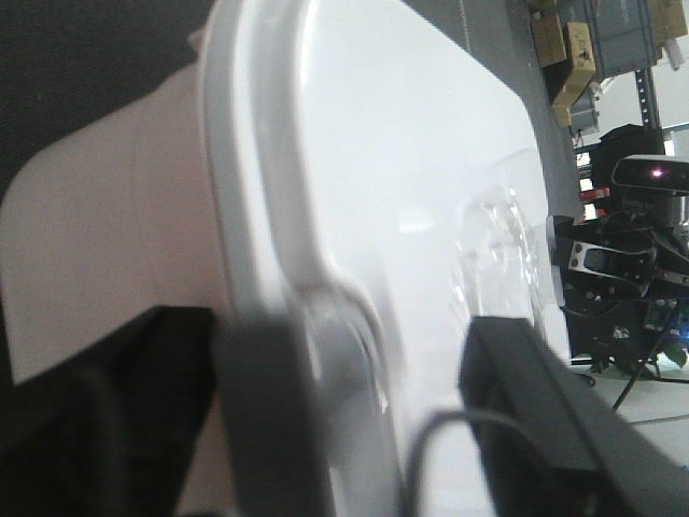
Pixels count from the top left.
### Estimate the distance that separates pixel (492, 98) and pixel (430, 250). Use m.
0.122 m

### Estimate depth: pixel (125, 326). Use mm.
98 mm

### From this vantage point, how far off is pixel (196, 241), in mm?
113 mm

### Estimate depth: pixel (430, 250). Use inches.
6.0 in

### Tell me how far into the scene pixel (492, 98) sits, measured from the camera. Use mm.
244 mm

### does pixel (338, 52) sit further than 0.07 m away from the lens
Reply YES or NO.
YES

